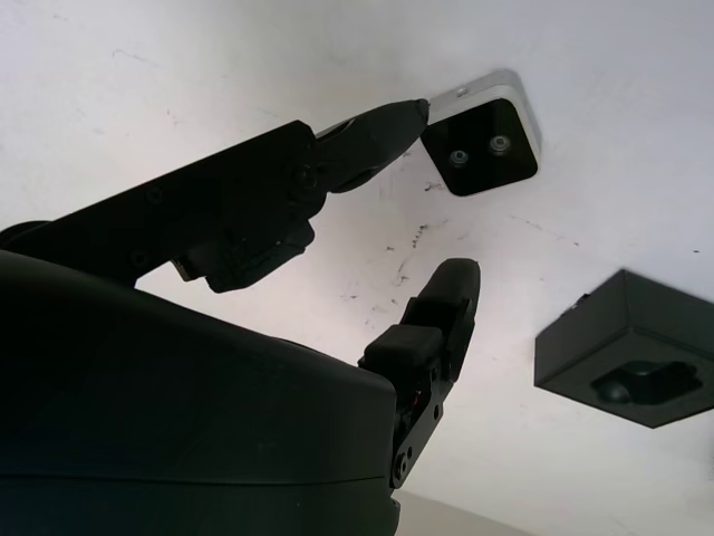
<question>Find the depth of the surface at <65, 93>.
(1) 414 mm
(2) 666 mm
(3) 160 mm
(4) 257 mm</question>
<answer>(4)</answer>
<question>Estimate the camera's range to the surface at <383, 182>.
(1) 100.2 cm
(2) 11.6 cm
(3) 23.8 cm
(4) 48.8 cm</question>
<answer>(3)</answer>
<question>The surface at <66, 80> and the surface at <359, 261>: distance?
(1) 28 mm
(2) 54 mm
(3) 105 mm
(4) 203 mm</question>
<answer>(4)</answer>
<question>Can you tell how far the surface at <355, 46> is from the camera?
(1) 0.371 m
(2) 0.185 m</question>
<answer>(2)</answer>
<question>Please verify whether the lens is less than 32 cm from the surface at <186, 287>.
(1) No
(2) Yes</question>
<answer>(1)</answer>
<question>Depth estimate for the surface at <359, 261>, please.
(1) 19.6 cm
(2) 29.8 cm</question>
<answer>(2)</answer>
